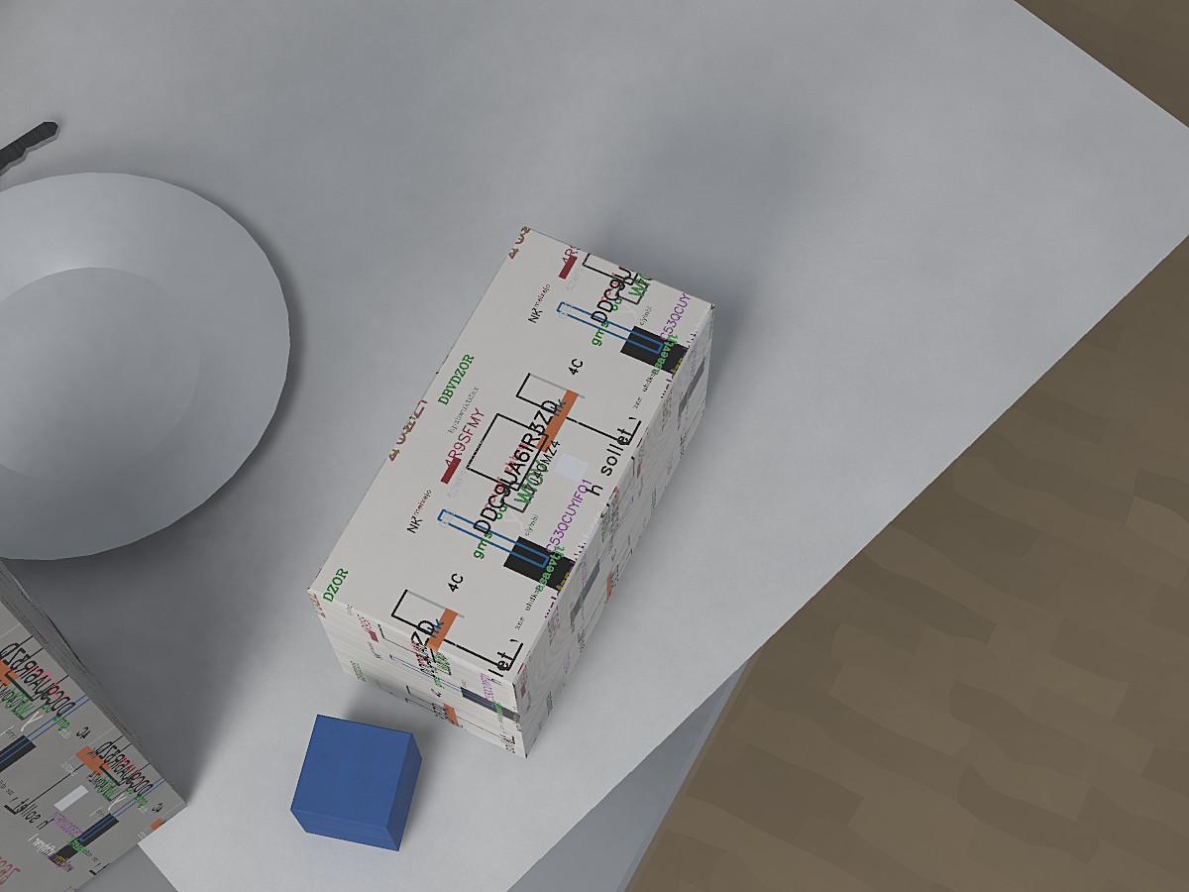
### Let me know the depth of the cube at (357, 782). Answer in centimetres.
49.0 centimetres

### Where along the depth axis is the point at (486, 265), counting from the camera? Answer in centimetres.
59.7 centimetres

### Give me the depth of the point at (1125, 337). Answer in centimetres.
164.5 centimetres

